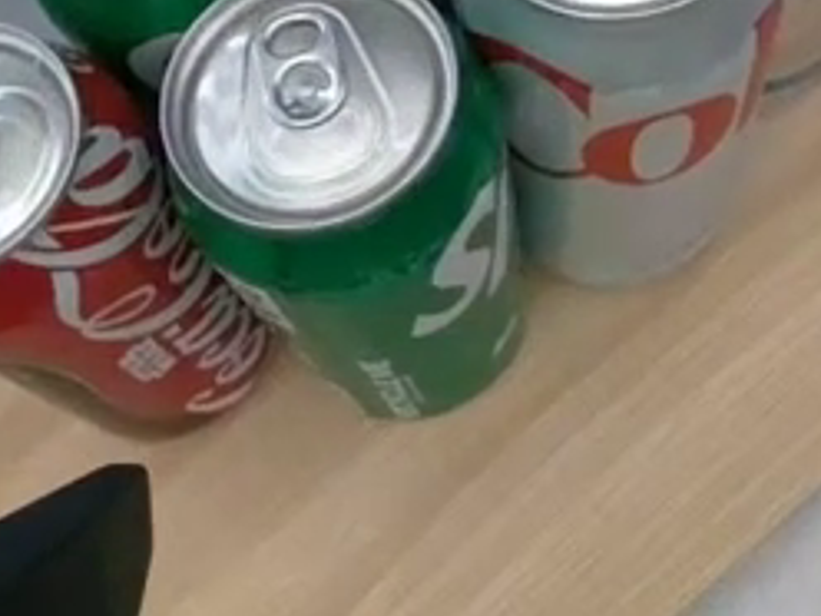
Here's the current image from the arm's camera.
Operator: In top-left-origin pixel coordinates, would checking whether the y of the green Sprite can at 332,114 is below the y of the red Coca-Cola can at 1,223 numerically return true?
Robot: Yes
Operator: For a viewer looking at a mirror reflection of this photo, which item sits on the right-hand side, the green Sprite can at 332,114 or the red Coca-Cola can at 1,223?
Robot: The red Coca-Cola can
Operator: If a person looks straight into the lens, is the green Sprite can at 332,114 on their right side relative to the red Coca-Cola can at 1,223?
Robot: No
